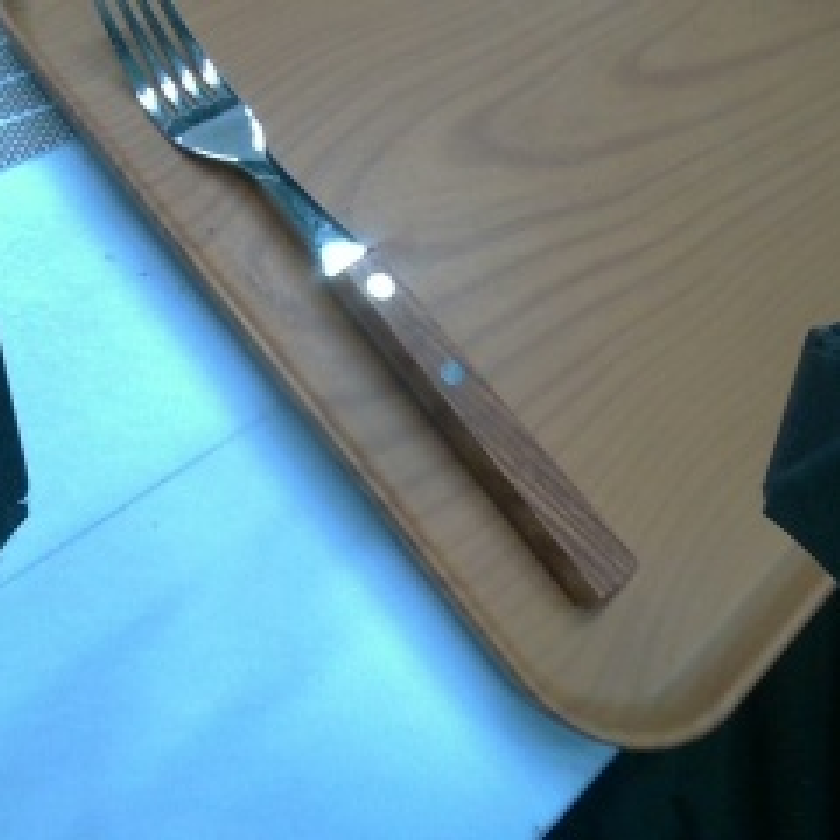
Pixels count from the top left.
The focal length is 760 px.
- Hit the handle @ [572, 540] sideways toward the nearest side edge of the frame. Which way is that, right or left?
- Right.
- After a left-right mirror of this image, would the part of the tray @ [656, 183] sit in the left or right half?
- Left.
